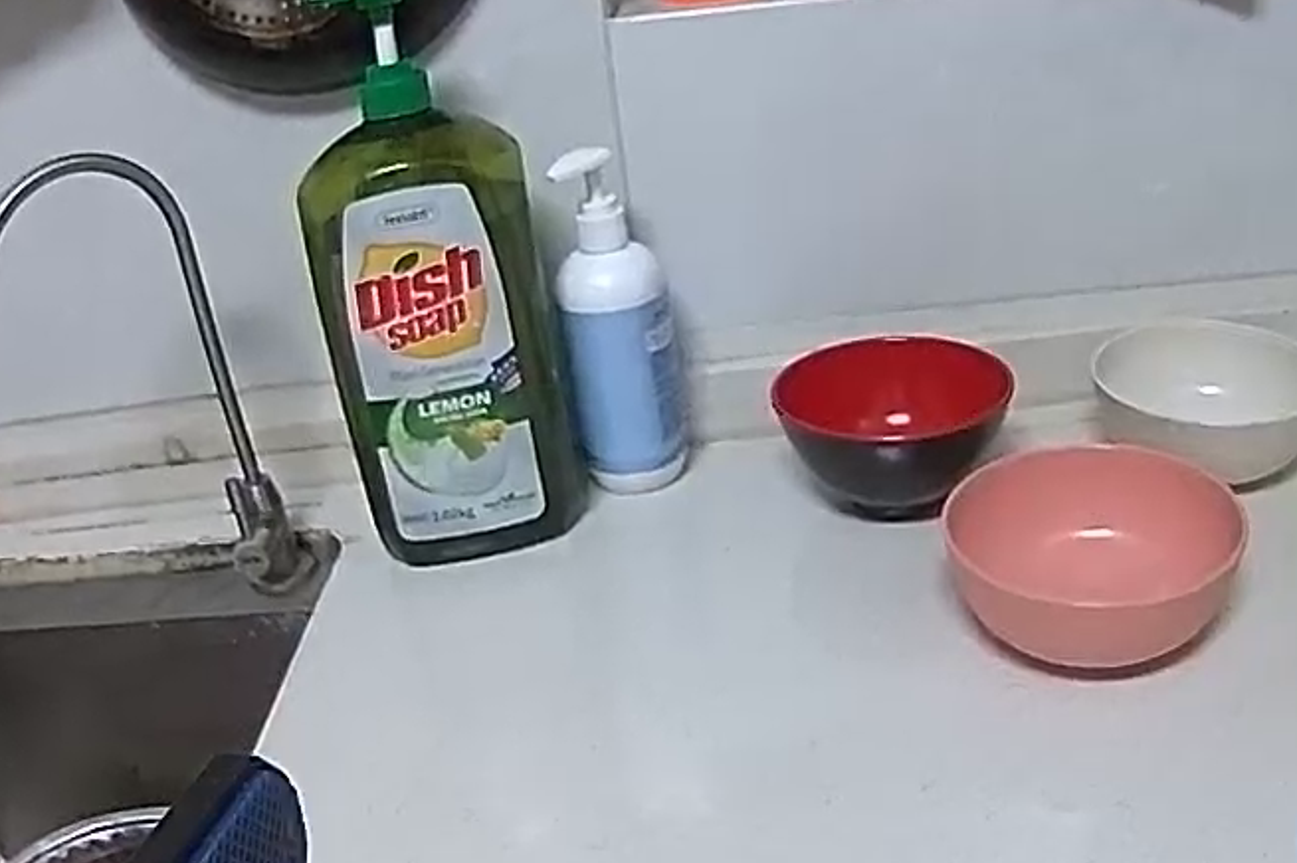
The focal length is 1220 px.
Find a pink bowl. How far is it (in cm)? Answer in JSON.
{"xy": [1090, 559], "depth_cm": 54.0}
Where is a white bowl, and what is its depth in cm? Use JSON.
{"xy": [1220, 388], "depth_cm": 66.6}
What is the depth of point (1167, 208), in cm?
69.5
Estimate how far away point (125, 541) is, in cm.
66.6
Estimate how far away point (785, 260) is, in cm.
69.0
